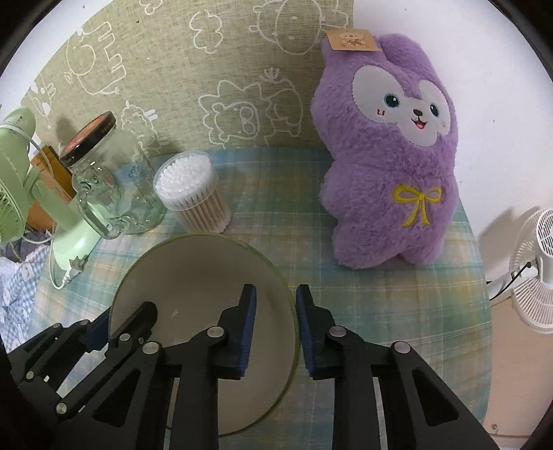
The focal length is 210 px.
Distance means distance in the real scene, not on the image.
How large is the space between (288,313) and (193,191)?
0.115m

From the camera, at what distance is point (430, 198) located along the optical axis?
0.123m

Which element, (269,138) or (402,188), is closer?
(402,188)

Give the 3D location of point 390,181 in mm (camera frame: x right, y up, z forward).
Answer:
(78, 38, 126)

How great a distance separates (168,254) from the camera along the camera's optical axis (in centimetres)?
13.7

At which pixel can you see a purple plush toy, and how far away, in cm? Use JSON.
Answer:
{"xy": [390, 155], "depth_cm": 11.9}

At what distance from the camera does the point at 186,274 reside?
149 mm

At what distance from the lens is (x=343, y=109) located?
12.6cm

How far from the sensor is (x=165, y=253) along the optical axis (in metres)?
0.136

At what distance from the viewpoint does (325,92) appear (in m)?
0.132

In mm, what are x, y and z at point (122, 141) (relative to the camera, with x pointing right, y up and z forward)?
(-148, 93, 153)

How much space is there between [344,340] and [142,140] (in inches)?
13.67

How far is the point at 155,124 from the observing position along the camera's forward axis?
233 mm

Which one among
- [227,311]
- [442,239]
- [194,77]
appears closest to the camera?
[227,311]

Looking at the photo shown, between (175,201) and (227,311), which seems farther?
(175,201)

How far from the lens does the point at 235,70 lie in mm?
174

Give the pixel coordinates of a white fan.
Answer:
(539, 270)

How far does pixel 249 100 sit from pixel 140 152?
136mm

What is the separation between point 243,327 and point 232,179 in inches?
7.99
